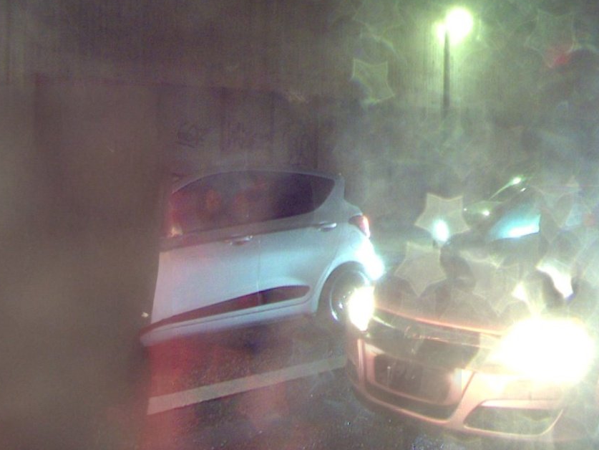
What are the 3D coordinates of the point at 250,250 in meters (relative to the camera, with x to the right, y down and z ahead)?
(-0.39, 0.19, 5.82)

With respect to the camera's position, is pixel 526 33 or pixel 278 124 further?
pixel 526 33

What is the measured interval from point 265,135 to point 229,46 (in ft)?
5.65

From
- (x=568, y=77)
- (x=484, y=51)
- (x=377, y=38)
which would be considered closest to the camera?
(x=377, y=38)

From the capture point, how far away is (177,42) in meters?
12.0

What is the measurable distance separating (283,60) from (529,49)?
8.09 metres

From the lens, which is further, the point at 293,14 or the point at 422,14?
the point at 422,14

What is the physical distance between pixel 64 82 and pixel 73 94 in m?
0.22

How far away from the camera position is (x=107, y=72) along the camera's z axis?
37.4 feet

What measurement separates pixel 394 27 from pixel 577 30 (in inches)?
328

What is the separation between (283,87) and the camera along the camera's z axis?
13.5m

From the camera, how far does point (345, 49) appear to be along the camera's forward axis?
14.3 meters

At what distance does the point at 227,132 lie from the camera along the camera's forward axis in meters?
12.8

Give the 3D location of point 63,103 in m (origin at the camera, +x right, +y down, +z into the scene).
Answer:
(-3.56, -1.78, 11.02)

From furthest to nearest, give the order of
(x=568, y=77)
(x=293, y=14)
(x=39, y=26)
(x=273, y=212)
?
(x=568, y=77), (x=293, y=14), (x=39, y=26), (x=273, y=212)

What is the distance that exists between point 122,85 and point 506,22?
12130 millimetres

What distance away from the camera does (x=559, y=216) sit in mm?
5443

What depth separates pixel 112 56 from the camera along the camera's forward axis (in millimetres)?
11399

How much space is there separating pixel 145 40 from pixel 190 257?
7126 mm

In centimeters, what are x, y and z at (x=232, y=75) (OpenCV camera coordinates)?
(-119, -258, 1276)

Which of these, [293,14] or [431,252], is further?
[293,14]

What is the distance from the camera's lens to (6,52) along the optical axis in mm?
10525

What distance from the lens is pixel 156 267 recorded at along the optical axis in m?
5.33
